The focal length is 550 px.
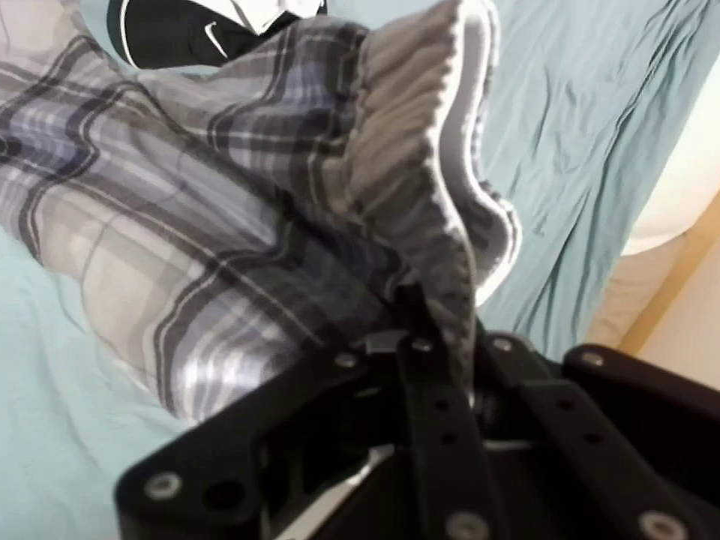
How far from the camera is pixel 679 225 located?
125.7 cm

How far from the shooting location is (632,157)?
116.3 cm

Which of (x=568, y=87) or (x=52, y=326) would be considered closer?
(x=52, y=326)

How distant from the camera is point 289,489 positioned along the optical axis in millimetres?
104

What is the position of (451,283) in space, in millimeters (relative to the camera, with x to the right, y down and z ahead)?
(22, 3, 136)

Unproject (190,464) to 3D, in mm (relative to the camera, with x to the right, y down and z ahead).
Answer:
(-27, 32, 88)

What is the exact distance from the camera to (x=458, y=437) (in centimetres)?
9.0

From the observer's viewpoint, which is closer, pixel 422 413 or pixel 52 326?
pixel 422 413

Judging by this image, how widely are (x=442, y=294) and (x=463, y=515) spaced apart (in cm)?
7.3

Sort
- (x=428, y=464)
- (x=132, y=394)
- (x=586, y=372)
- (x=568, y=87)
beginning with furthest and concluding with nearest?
(x=568, y=87), (x=132, y=394), (x=586, y=372), (x=428, y=464)

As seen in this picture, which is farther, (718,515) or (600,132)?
(600,132)

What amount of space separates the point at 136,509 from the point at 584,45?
3.853 feet

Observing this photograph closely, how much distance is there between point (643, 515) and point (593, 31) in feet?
3.797

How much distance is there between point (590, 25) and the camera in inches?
40.98

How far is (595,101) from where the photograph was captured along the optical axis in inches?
44.13

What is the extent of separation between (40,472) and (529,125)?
1.080 m

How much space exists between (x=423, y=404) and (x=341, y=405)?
0.023 meters

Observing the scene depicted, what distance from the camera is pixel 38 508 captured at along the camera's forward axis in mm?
900

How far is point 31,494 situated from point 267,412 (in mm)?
999

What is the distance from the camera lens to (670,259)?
129.1 cm

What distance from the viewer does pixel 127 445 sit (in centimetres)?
93.5

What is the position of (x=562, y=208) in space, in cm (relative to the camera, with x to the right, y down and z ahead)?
(43.5, -13.2, 121.1)

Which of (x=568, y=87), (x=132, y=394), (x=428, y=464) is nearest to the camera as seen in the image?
(x=428, y=464)
